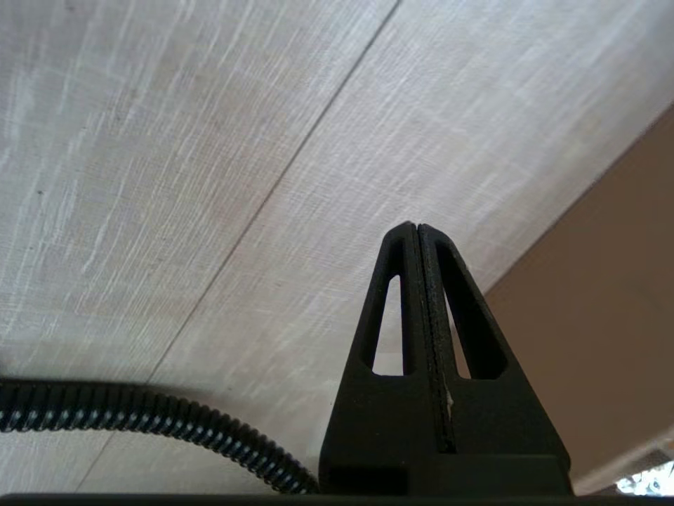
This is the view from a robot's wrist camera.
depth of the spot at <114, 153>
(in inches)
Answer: Approx. 5.9 inches.
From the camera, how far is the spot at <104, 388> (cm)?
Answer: Approx. 23.2 centimetres.
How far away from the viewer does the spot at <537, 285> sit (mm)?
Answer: Approx. 253 millimetres.
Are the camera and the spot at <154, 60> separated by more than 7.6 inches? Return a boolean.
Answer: False
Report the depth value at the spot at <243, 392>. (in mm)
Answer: Approx. 285 millimetres.
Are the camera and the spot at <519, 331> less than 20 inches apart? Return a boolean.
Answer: True
